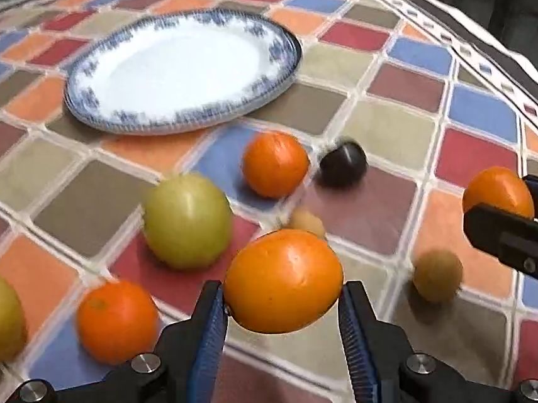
To make the green-yellow fruit near [187, 216] as far from the camera as the orange near [285, 278], which way would the green-yellow fruit near [187, 216] need to move, away from the camera or toward the camera? Answer: toward the camera
From the camera's view, which side of the orange near [285, 278] faces away from the green-yellow fruit near [187, 216], left or right, so a sideways reach there won't hit the green-yellow fruit near [187, 216]? Answer: right
Which way would you flick the orange near [285, 278], right or left from the camera's view, to widen its gap to the green-yellow fruit near [187, 216]? Answer: right
Would `dist(the green-yellow fruit near [187, 216]) > dist(the orange near [285, 278])` evaluate to true, with dist measured from the camera? Answer: yes
Which direction, left or right, would you tug the blue-patterned white plate near [184, 71] to get it nearer the middle of the image? Answer: right
